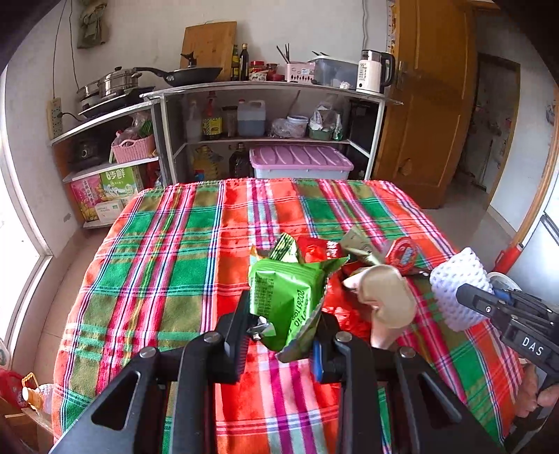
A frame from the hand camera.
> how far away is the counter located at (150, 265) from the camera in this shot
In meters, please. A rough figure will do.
0.24 meters
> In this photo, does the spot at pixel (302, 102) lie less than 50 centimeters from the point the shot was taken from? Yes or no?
no
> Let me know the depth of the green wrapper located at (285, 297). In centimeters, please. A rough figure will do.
9 centimeters
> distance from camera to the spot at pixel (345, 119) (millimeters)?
1178 millimeters
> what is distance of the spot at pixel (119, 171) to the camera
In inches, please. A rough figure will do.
33 inches
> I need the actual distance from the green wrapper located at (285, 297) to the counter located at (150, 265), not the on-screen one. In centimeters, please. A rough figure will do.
22 centimeters
